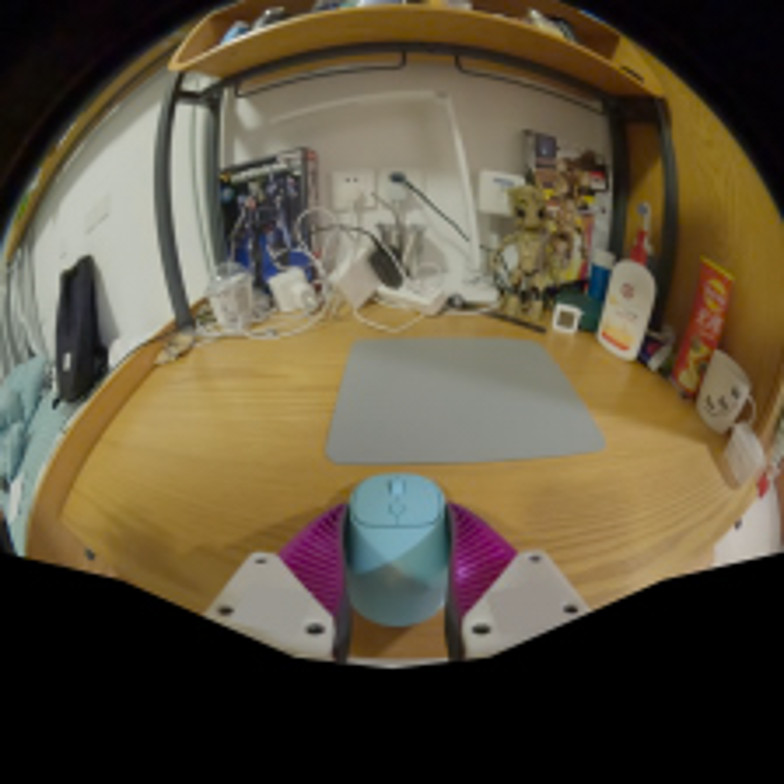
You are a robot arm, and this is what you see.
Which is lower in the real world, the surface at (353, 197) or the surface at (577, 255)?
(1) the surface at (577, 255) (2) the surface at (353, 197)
(1)
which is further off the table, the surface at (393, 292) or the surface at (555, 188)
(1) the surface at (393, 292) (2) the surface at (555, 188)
(2)
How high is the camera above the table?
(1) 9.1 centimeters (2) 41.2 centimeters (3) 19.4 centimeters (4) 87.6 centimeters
(3)
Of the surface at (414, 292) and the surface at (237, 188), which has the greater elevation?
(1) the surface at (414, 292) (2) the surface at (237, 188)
(2)
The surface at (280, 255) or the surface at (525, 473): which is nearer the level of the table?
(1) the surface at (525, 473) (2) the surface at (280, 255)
(1)
